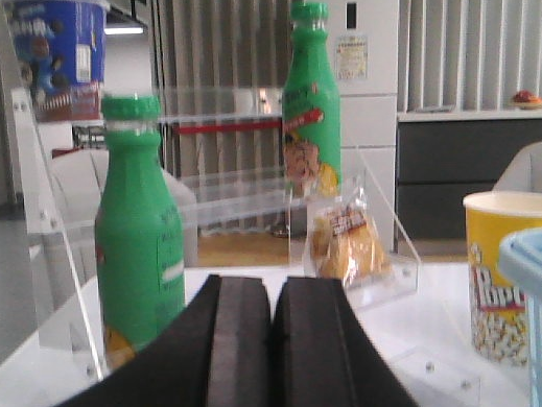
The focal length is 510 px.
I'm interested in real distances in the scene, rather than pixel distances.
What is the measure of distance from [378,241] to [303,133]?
0.143m

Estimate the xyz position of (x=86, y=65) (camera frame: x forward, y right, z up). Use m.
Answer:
(0.482, -0.173, 0.130)

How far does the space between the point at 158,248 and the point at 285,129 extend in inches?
9.88

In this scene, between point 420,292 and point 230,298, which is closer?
point 230,298

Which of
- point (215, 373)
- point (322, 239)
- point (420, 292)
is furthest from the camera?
point (420, 292)

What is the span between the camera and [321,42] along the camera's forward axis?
54.7cm

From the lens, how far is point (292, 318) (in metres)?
0.096

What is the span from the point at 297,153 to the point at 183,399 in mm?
504

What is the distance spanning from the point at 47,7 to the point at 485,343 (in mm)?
579

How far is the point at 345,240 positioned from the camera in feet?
1.707

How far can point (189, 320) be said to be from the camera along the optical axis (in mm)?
95

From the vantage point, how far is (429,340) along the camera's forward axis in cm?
65.5

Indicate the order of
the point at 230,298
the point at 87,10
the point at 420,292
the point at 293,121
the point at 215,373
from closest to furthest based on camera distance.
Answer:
the point at 215,373 < the point at 230,298 < the point at 87,10 < the point at 293,121 < the point at 420,292

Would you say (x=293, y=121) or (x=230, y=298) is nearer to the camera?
(x=230, y=298)

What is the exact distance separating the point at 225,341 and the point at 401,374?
536 mm

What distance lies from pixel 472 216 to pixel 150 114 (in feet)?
1.281

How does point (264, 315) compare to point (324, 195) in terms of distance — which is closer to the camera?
point (264, 315)

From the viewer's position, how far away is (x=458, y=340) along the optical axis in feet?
2.138

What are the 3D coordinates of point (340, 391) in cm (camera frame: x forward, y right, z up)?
(7.7, 1.0, -2.8)

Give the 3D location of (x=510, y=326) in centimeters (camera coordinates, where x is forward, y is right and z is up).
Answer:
(58.1, 26.9, -13.8)

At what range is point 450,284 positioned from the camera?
2.756 ft

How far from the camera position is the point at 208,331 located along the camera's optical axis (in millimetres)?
92

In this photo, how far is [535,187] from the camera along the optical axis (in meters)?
1.687
